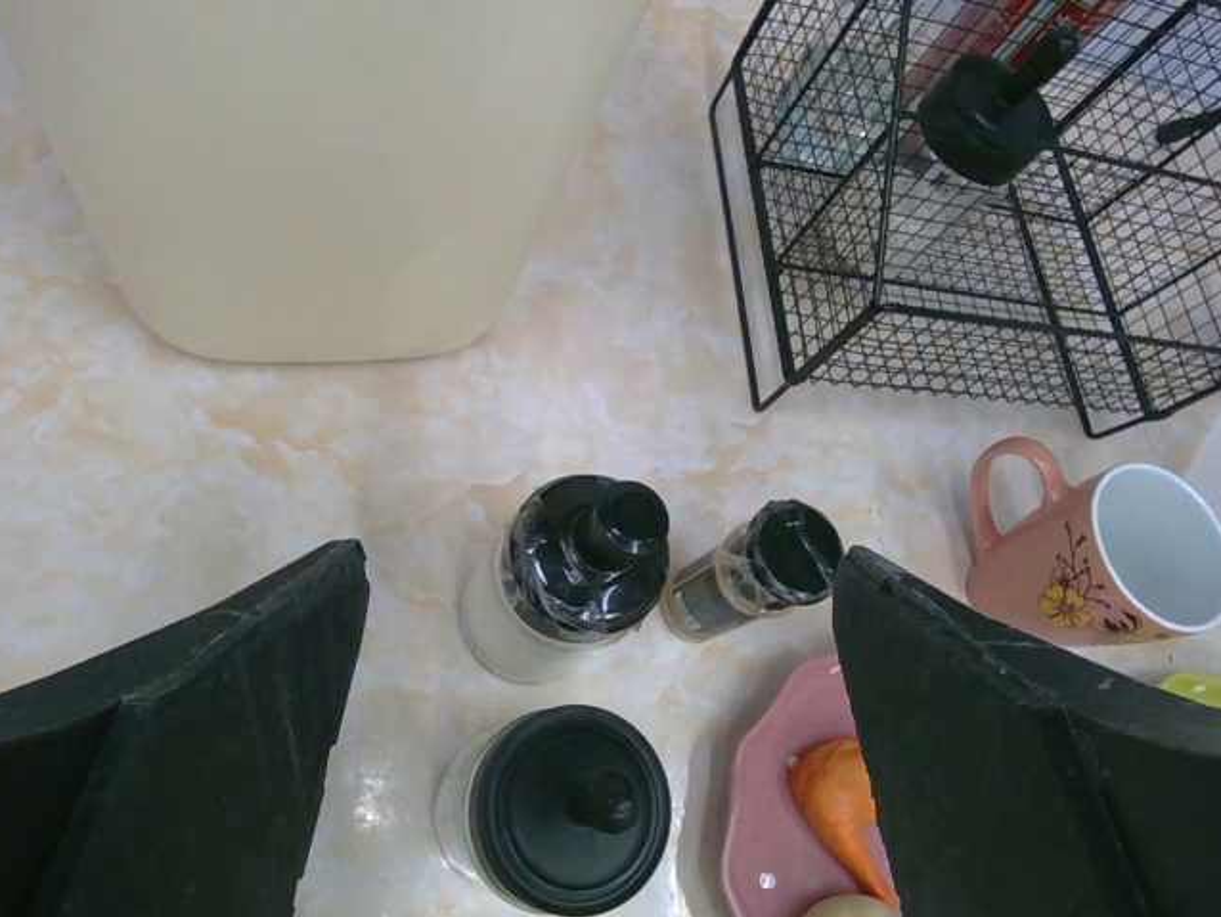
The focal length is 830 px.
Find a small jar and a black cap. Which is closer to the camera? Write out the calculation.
Small jar: at (766, 573), depth ≈ 30.9 cm
Black cap: at (569, 789), depth ≈ 25.3 cm
Compare the depths: 25.3 < 30.9
Answer: black cap
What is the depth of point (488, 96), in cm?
24.3
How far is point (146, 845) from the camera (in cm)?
7.9
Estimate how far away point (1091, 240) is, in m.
0.565
